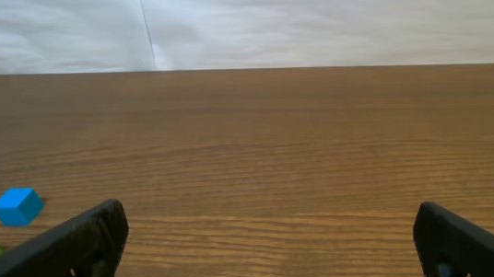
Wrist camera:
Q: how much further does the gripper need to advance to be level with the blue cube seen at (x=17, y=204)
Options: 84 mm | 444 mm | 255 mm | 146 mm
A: 146 mm
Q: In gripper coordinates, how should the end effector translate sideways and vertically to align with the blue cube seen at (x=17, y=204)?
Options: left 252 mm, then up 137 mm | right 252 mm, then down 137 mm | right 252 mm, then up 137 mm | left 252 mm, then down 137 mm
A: left 252 mm, then down 137 mm
